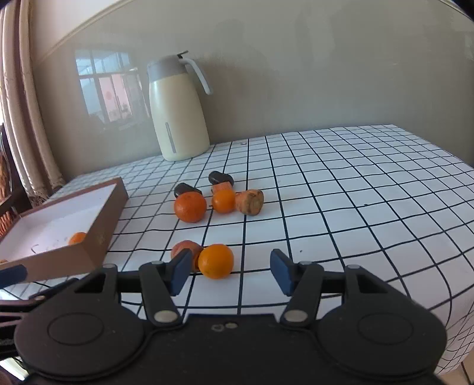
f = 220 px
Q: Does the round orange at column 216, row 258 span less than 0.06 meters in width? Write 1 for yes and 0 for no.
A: 1
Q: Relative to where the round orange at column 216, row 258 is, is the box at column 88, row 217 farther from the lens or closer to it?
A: farther
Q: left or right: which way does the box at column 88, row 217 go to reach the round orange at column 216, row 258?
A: right
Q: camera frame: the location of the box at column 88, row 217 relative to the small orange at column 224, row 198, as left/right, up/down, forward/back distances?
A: left 0.269 meters, down 0.034 meters, forward 0.077 meters
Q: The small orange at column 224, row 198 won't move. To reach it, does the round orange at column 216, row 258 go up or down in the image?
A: up
